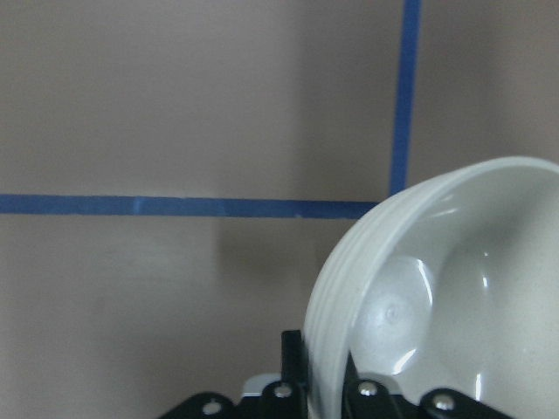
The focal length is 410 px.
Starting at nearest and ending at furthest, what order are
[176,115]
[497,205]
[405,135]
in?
[497,205] → [176,115] → [405,135]

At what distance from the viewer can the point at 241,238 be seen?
0.244 meters

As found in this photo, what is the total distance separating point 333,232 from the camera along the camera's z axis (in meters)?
0.253

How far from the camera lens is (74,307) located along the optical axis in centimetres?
23.3

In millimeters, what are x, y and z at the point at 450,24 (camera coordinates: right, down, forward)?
(100, -112, 248)

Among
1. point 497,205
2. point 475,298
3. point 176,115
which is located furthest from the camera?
point 176,115

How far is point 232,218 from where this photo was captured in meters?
0.242

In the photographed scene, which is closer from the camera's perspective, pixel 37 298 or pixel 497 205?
pixel 497 205

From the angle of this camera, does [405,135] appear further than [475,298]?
Yes

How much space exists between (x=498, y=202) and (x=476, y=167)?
0.047 m

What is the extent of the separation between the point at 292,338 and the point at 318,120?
140mm

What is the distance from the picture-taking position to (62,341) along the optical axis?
9.22 inches

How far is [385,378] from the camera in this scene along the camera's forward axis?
0.118m

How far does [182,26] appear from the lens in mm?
227

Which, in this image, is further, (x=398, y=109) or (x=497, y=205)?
(x=398, y=109)

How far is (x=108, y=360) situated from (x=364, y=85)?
0.222m

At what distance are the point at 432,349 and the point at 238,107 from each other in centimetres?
17.2

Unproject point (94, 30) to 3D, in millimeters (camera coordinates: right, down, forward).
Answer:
(-104, -96, 220)

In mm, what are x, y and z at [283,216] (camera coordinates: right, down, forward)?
(-2, 5, 247)

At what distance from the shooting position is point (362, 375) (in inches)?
4.79

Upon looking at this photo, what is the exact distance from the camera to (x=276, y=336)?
254 mm

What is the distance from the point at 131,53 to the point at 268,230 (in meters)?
0.125

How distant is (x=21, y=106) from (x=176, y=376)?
0.579 feet
